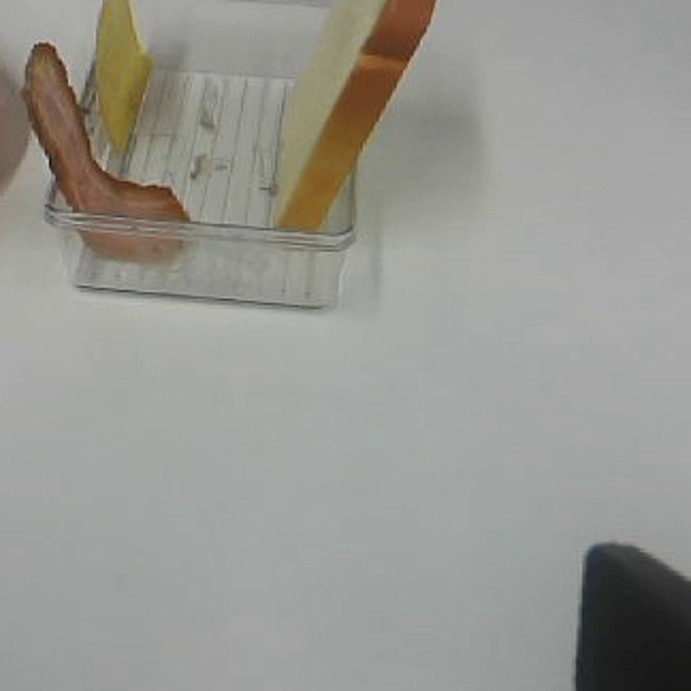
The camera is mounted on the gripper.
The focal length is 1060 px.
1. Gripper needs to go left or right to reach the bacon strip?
Left for the bacon strip.
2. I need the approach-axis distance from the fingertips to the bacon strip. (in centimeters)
Approximately 35.2 centimetres.
